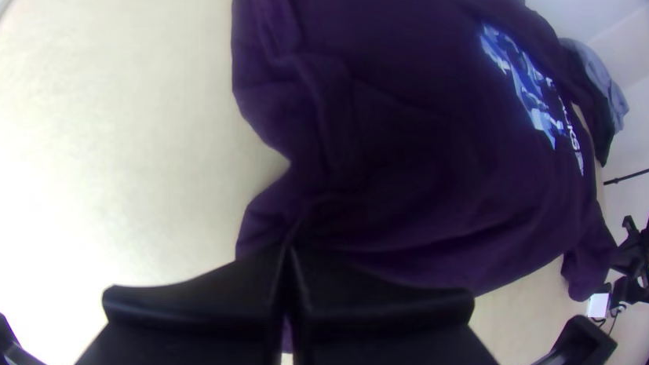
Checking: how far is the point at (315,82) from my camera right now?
I'd say 136 millimetres.

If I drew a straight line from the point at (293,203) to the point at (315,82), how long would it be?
~64 millimetres

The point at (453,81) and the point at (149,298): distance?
Looks like 225 millimetres.

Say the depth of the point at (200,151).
The camera is 117 millimetres from the point at (200,151).

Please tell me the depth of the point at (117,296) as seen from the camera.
I'd estimate 33 millimetres.

